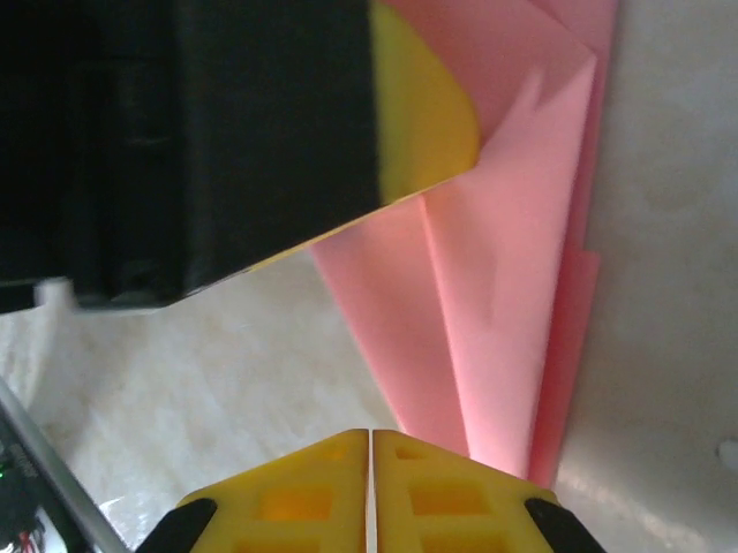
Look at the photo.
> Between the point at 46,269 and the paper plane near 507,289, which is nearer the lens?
The point at 46,269.
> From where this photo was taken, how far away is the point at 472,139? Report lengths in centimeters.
Approx. 10.3 cm.
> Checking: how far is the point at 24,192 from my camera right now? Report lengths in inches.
Approx. 2.8 in.
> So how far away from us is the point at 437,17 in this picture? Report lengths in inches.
Approx. 4.8 in.
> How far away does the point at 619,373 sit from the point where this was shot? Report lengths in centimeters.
Approx. 10.1 cm.
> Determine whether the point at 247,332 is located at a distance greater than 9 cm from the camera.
Yes.
